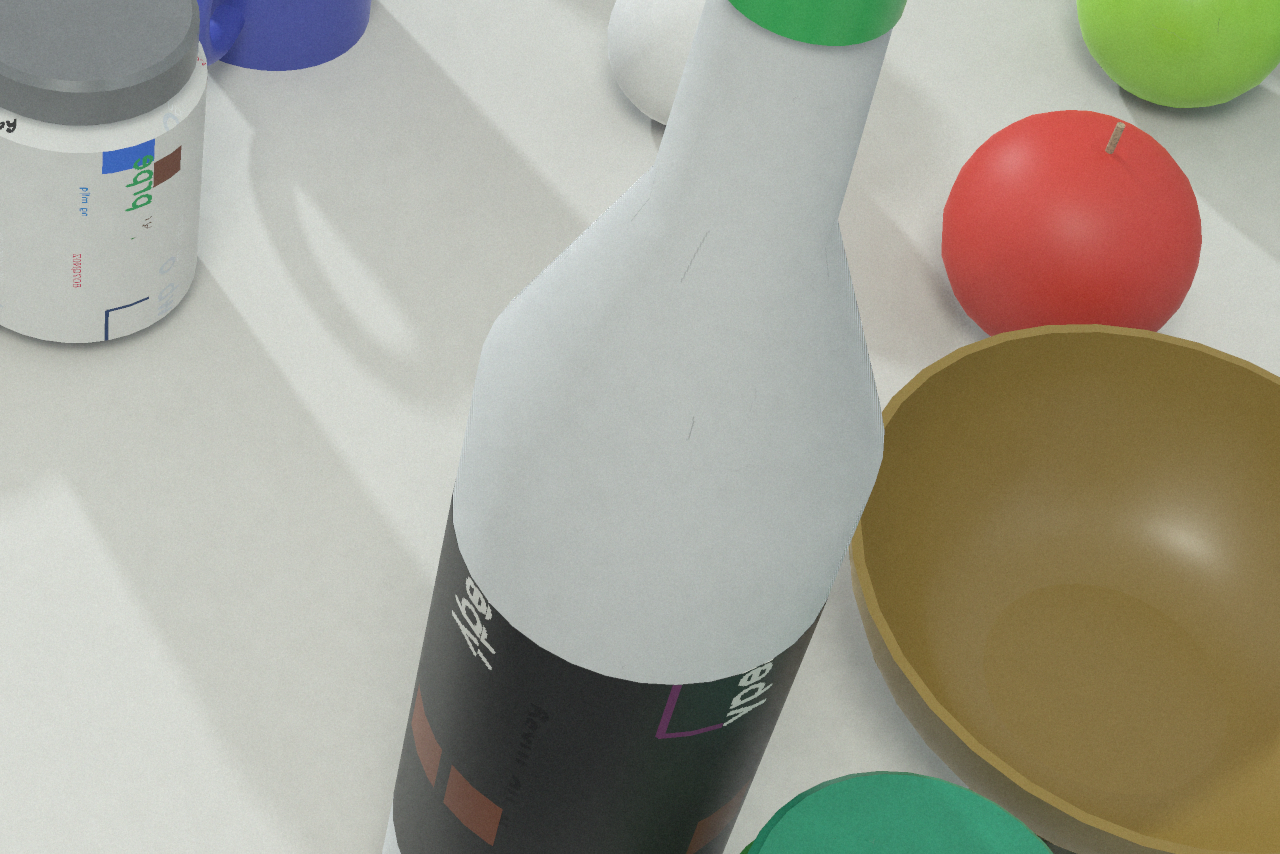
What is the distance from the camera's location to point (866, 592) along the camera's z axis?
1.875 ft

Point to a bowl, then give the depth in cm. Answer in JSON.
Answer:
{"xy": [1087, 584], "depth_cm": 65.6}

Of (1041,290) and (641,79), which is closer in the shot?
(1041,290)

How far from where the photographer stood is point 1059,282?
0.669 meters

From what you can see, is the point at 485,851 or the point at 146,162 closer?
the point at 485,851

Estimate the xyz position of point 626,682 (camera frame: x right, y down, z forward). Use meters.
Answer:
(-0.002, 0.047, 0.427)

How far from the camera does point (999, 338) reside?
638 mm

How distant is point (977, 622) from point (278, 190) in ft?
0.810

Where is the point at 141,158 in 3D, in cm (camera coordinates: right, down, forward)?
(-12.9, -6.9, 60.0)

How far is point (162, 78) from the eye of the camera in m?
0.589

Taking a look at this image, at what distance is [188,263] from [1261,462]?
0.308 m

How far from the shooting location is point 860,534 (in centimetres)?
58.3

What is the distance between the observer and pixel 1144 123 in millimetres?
802

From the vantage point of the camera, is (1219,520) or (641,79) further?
(641,79)

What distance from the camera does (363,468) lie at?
641 millimetres

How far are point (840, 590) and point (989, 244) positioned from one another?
114mm

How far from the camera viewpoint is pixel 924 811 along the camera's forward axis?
0.466 meters

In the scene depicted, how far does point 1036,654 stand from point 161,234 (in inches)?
10.40
